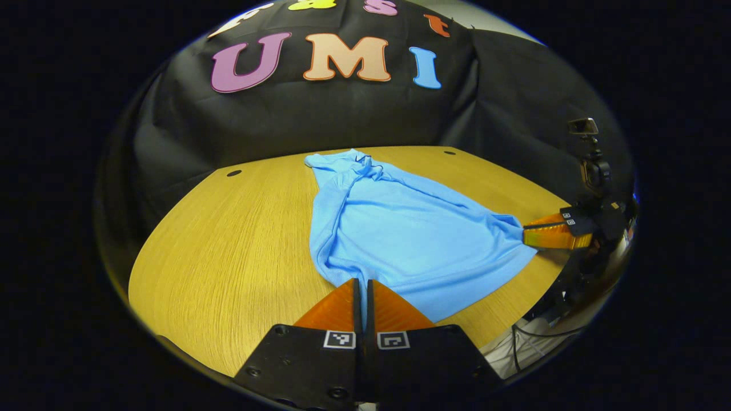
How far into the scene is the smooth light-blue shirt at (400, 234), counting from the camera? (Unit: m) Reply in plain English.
Relative to the camera, the smooth light-blue shirt at (400, 234) sits at a depth of 0.236 meters.
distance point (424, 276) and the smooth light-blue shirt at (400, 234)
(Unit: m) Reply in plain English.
The real-world distance between point (424, 276) and the smooth light-blue shirt at (400, 234) is approximately 0.079 meters.
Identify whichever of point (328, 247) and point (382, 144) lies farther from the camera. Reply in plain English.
Between point (328, 247) and point (382, 144), the one lying at greater depth is point (382, 144).
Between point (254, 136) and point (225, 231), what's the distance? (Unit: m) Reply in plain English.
The vector from point (254, 136) to point (225, 231) has a length of 0.493 meters.
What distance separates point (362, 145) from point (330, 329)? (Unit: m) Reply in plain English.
The actual distance between point (362, 145) and point (330, 329) is close to 0.725 meters.
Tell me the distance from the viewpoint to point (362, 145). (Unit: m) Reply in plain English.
Measured from the camera, point (362, 145) is 0.699 meters away.
